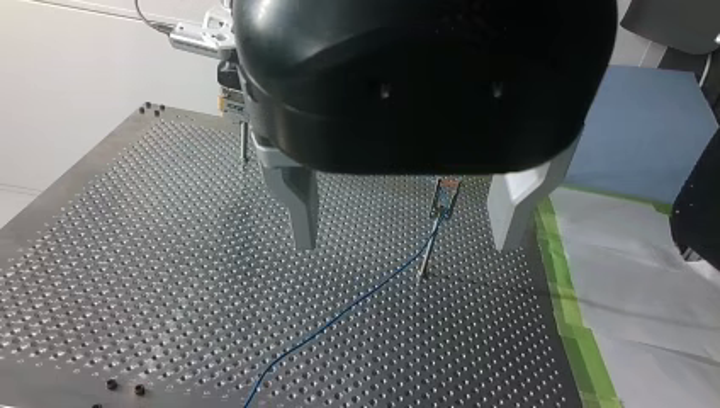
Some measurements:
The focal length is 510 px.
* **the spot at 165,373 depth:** 22.4 in
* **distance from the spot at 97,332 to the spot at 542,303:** 23.5 in
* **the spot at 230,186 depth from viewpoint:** 35.0 in
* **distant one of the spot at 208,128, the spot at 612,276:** the spot at 208,128
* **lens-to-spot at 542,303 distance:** 30.3 in
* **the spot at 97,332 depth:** 23.5 in
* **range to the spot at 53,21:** 57.8 in
